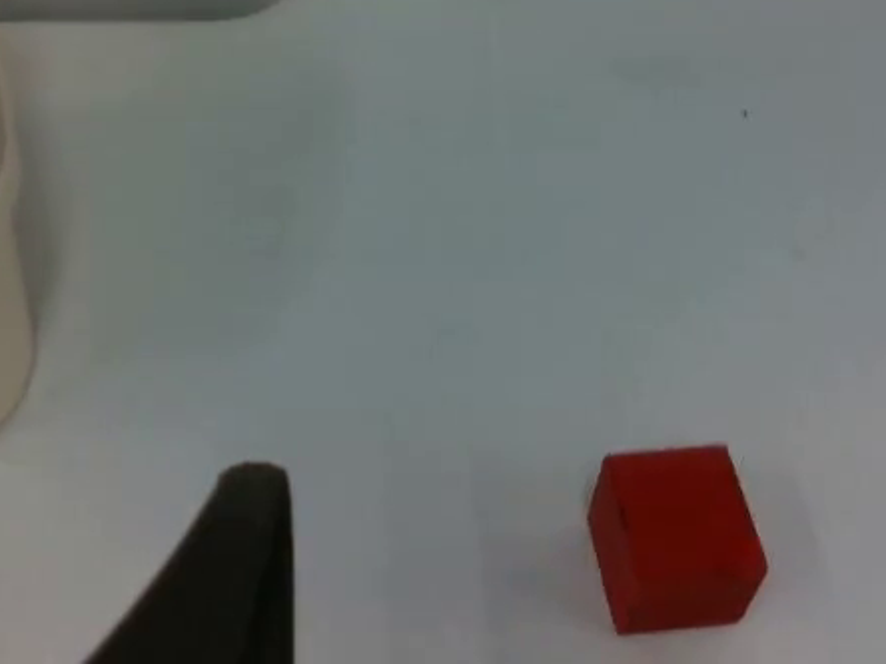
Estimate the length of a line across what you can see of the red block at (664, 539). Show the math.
Physical size ≈ 6.7 cm
Opposite edges: (593, 549), (755, 528)
Size in pixels = √((755 - 593)² + (549 - 528)²) = 163 px
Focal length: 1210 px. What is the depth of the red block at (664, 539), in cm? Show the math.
Depth = focal length × physical size / size in pixels = 1210 × 6.7 / 163 = 49.7 cm
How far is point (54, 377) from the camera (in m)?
0.563
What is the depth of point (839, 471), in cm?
52.9
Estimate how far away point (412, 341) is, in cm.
57.5
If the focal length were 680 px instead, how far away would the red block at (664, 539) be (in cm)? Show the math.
Depth = focal length × physical size / size in pixels = 680 × 6.7 / 163 = 28.0 cm
